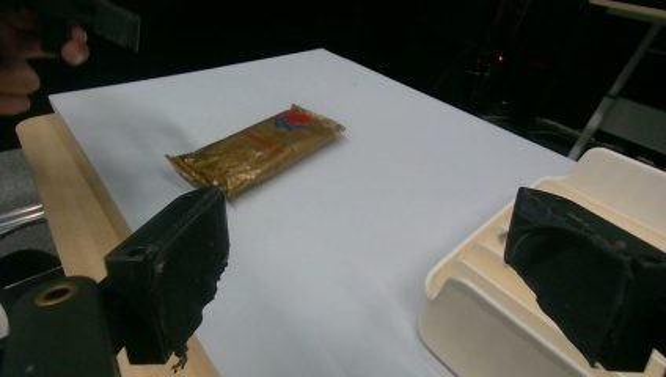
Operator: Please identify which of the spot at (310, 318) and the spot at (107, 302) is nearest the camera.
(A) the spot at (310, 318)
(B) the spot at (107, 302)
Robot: (B)
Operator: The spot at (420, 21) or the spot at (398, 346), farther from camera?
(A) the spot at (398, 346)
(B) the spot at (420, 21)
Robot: (B)
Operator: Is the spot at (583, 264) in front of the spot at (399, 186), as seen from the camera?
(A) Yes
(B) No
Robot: (A)
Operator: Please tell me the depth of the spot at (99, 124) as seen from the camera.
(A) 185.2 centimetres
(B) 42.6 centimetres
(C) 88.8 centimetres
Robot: (B)
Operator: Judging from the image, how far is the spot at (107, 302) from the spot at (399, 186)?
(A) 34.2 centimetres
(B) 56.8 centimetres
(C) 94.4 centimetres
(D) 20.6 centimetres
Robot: (A)
